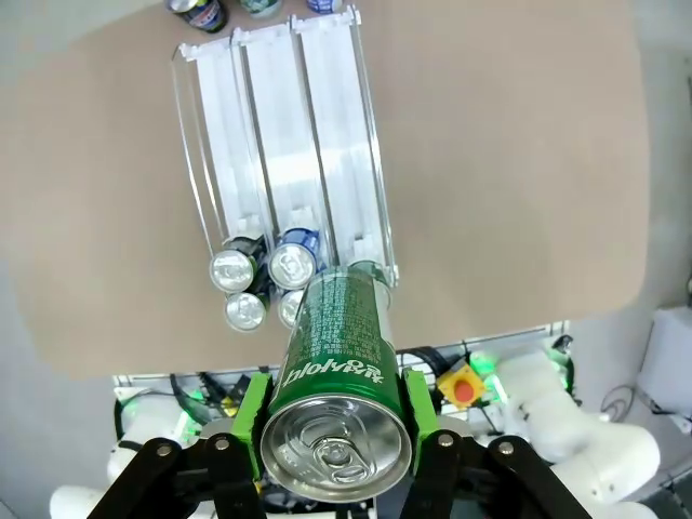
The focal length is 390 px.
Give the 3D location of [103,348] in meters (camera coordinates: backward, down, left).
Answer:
(-0.619, 0.144, 0.447)

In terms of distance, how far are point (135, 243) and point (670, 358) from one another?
2.202m

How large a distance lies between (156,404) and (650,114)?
6.872 ft

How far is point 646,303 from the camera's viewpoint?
1567mm

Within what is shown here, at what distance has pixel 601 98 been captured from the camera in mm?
483

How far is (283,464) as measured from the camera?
0.115 metres

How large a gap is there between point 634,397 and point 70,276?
8.362ft

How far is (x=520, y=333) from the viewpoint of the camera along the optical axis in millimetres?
770

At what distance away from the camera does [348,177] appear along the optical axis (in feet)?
1.711

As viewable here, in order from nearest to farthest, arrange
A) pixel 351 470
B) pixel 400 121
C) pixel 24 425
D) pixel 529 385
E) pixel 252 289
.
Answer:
pixel 351 470 < pixel 252 289 < pixel 400 121 < pixel 529 385 < pixel 24 425

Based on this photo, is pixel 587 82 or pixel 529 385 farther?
pixel 529 385

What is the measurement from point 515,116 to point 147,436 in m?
0.874

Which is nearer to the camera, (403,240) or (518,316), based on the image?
(403,240)

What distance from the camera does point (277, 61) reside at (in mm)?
469

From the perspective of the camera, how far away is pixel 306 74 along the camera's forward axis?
0.476 meters

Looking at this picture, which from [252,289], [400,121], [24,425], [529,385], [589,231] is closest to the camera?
[252,289]

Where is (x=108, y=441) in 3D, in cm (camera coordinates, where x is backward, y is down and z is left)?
(-191.0, 102.9, 142.9)

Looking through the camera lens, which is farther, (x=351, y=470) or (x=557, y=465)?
(x=557, y=465)

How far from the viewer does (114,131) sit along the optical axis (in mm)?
498

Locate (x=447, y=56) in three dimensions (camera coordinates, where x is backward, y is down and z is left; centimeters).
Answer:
(-47.1, -29.1, -13.7)

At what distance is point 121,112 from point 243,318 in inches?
14.27

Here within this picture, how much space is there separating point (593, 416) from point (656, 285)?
1519 millimetres

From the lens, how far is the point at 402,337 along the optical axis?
23.85 inches
